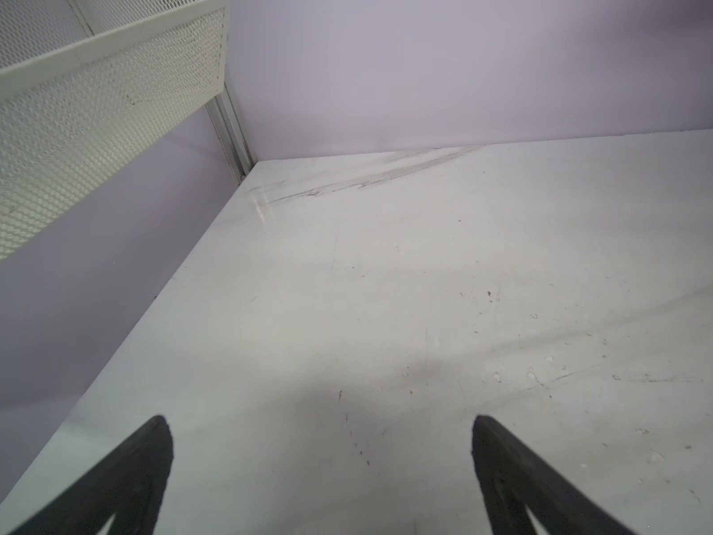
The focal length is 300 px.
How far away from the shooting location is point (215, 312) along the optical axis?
0.834ft

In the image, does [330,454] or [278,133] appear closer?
[330,454]

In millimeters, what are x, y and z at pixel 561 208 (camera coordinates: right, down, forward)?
(179, -49, 284)

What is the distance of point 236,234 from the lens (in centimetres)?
32.8

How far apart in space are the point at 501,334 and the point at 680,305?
107 millimetres

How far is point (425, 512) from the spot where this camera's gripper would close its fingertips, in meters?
0.094

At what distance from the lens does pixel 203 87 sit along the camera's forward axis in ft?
0.668

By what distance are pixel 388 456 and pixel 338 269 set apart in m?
0.142

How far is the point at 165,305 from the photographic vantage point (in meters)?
0.268

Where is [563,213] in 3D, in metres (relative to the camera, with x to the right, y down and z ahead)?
(0.177, -0.044, 0.279)

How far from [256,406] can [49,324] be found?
17.2cm

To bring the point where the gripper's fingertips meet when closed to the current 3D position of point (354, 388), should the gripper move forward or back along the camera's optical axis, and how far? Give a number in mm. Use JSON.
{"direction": "forward", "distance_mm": 100}

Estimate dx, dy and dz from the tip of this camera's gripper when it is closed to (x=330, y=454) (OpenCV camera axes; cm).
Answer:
(-0.6, 5.1, 7.7)

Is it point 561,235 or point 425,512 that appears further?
point 561,235

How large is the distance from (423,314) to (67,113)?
0.224m

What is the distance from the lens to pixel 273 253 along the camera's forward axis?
0.296 m

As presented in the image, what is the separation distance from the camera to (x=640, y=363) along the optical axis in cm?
18.8

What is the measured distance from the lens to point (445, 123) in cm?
40.0

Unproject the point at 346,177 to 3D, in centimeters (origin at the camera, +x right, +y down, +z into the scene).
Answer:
(-1.5, -10.6, 37.6)

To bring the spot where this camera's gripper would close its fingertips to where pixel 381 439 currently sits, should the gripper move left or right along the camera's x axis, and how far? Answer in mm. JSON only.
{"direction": "right", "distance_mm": 23}

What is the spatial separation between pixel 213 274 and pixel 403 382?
206 mm

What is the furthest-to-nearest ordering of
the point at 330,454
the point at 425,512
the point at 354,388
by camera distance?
the point at 354,388 → the point at 330,454 → the point at 425,512

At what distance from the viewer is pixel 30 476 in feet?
0.592

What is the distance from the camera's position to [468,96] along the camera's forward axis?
0.376m

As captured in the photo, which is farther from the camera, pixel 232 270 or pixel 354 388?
pixel 232 270

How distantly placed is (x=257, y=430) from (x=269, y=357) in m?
0.047

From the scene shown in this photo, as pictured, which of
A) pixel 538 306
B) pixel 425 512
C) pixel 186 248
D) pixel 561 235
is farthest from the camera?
pixel 186 248
